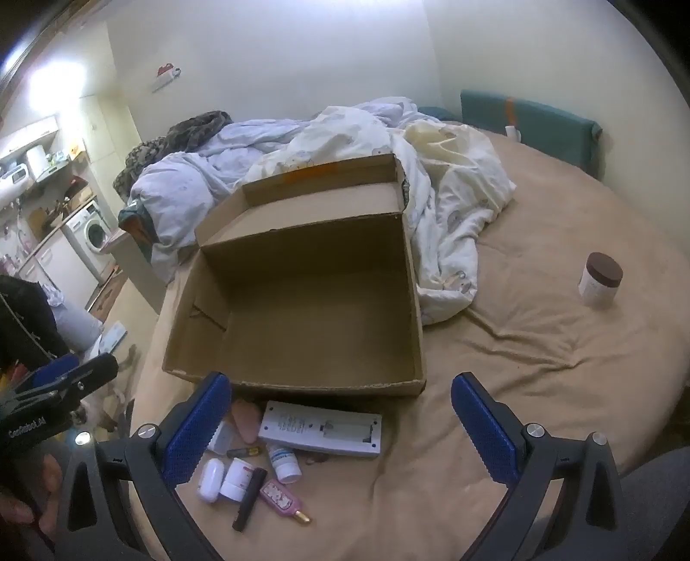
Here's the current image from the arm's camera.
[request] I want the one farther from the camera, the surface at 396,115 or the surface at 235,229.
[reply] surface at 396,115
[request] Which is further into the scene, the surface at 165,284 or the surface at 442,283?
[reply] surface at 165,284
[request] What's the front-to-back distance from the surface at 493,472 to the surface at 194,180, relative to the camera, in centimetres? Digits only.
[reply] 50.4
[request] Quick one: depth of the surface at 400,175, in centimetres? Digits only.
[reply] 32.4
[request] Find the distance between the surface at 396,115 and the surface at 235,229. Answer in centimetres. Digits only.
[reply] 79.9
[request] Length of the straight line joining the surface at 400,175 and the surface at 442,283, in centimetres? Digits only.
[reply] 15.7
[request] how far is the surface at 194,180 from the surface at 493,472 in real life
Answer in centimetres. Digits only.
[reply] 76.4
